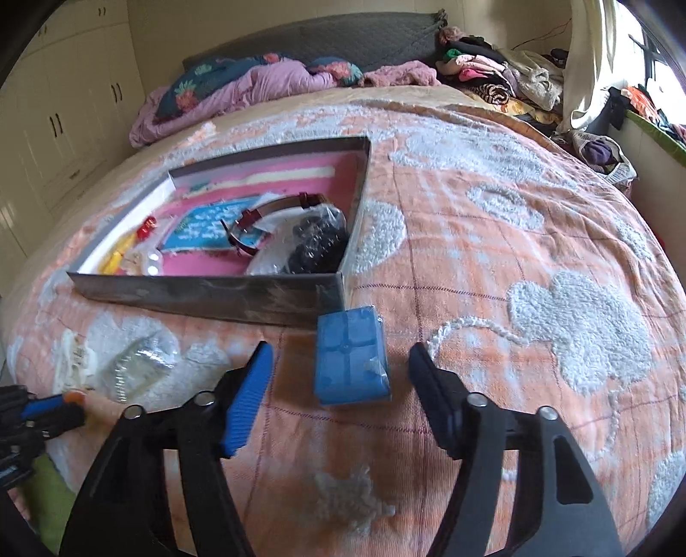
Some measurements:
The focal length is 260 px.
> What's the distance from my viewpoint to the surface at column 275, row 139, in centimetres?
It's roughly 42.8 centimetres from the lens.
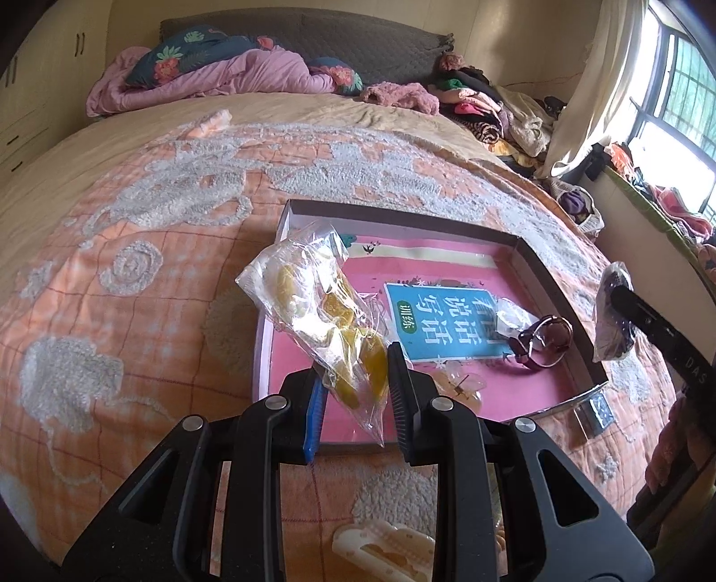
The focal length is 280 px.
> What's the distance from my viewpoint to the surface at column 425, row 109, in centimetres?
It's roughly 116.5 centimetres from the lens.
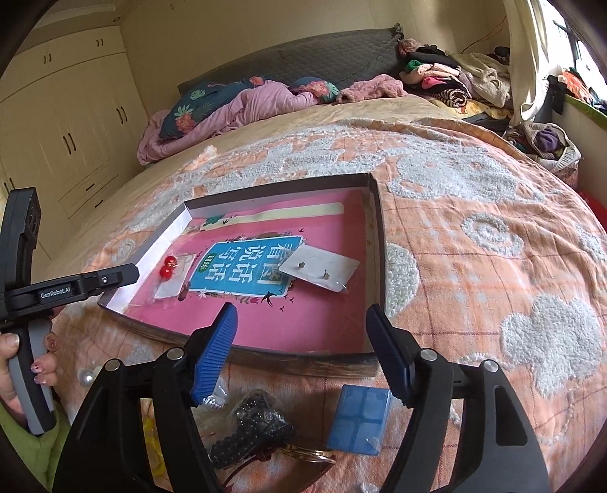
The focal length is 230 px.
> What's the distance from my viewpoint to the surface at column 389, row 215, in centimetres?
It's roughly 24.9 centimetres from the lens.
